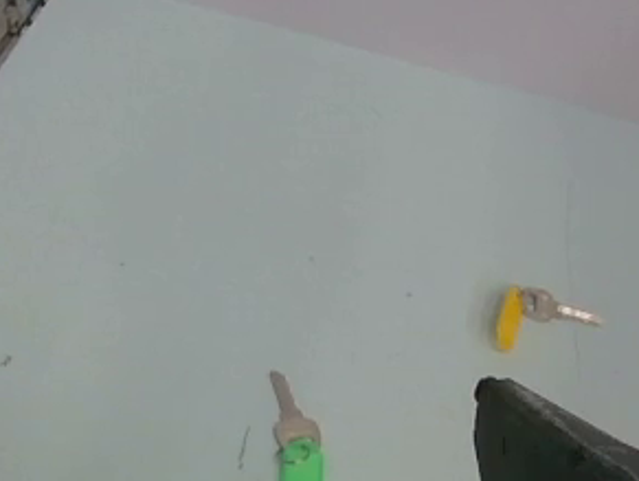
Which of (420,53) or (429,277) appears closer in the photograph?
(429,277)

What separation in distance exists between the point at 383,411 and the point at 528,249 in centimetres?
17.8

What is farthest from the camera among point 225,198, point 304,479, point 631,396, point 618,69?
point 618,69

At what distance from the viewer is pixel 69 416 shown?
17.25 inches

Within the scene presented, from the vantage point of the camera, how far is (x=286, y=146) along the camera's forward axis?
617 millimetres

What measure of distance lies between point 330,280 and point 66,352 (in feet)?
0.560

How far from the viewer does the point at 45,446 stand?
0.424 metres

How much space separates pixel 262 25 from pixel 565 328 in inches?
13.35

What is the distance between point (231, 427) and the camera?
456mm

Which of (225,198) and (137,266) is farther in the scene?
(225,198)

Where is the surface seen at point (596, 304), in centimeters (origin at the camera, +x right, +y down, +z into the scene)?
(17.9, 4.2, 57.7)

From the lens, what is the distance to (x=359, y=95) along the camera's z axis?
2.202 ft

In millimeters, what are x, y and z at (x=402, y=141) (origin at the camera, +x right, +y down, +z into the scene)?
(60, -72, 646)

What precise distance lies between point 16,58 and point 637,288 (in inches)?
18.33

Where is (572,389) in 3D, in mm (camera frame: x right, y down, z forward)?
(150, 90, 526)

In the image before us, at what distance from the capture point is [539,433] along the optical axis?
0.404ft

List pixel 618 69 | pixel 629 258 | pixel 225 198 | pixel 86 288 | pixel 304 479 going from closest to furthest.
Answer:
1. pixel 304 479
2. pixel 86 288
3. pixel 225 198
4. pixel 629 258
5. pixel 618 69

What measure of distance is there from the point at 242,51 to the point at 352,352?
11.18 inches

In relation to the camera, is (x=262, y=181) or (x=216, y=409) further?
(x=262, y=181)

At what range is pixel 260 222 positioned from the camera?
1.844ft

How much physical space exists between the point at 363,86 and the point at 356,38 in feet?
0.169

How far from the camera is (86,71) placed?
24.63 inches

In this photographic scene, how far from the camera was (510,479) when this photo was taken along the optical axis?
13.4 centimetres
